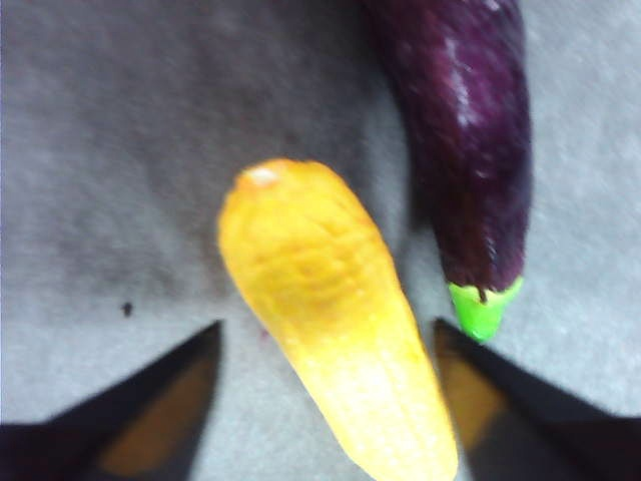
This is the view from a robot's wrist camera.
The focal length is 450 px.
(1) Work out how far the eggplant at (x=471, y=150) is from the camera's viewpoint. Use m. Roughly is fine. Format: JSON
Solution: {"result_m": 0.13}
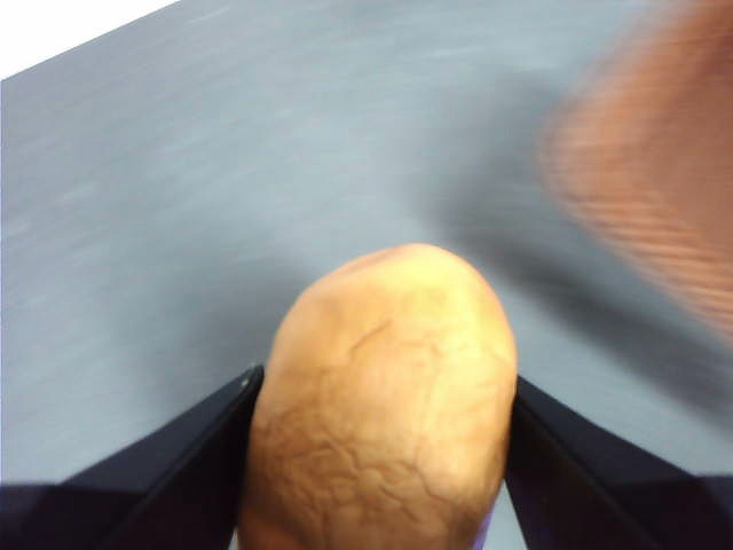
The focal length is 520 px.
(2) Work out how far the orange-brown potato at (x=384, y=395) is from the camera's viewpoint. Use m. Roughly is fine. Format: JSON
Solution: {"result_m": 0.09}
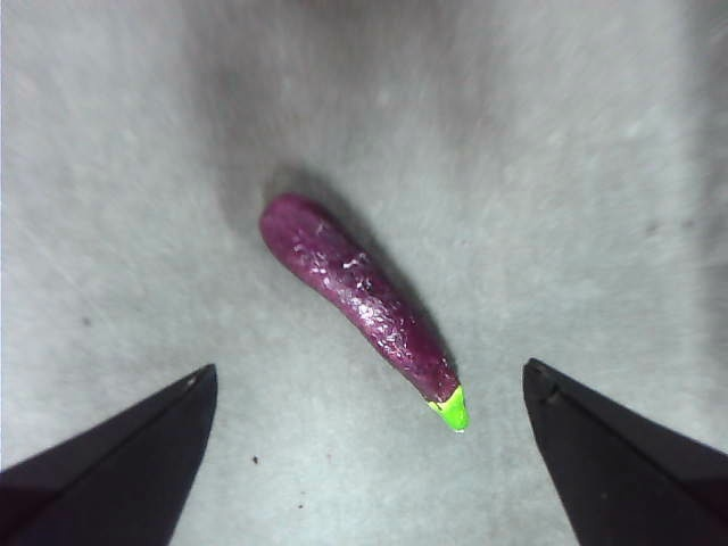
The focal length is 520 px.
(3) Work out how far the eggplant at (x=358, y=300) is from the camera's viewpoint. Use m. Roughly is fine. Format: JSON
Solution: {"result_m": 0.27}
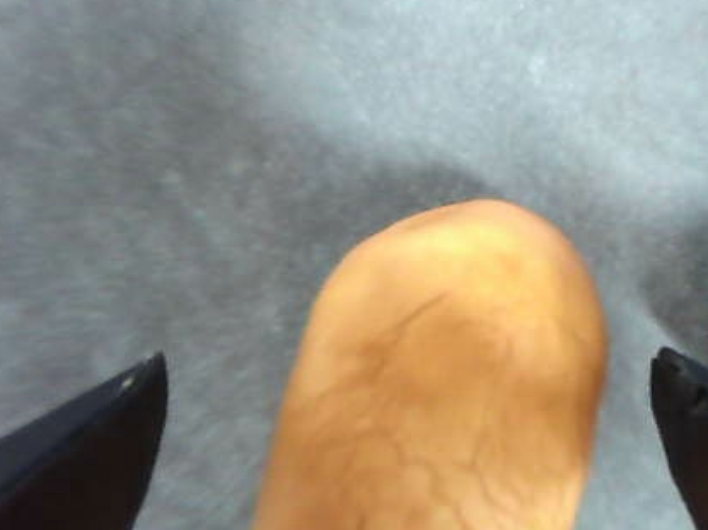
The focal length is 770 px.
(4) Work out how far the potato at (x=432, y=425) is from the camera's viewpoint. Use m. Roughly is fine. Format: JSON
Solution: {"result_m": 0.13}
